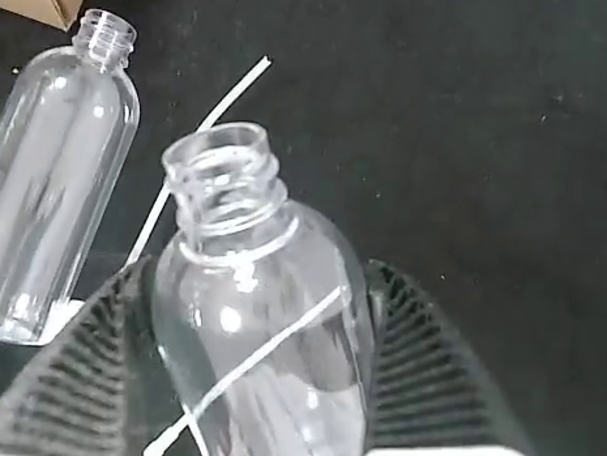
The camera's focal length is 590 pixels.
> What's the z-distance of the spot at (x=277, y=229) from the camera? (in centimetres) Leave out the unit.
11
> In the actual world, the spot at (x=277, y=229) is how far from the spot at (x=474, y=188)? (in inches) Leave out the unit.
6
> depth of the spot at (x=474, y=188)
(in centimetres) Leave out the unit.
24
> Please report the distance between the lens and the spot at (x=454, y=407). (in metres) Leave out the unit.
0.09
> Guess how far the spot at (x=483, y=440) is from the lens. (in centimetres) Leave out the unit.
9
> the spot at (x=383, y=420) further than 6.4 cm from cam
Yes
